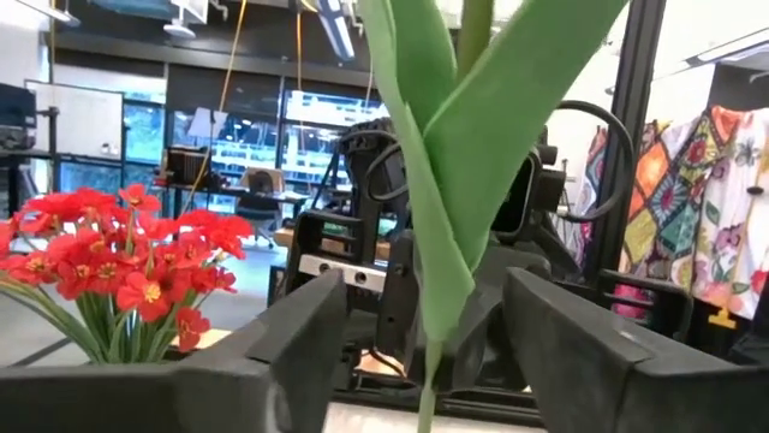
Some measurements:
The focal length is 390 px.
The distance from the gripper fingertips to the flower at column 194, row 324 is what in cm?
25.9 cm
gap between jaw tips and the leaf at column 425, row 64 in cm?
5.9 cm
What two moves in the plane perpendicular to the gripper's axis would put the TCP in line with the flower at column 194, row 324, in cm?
left 16.3 cm; down 12.4 cm
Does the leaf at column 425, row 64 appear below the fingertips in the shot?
no
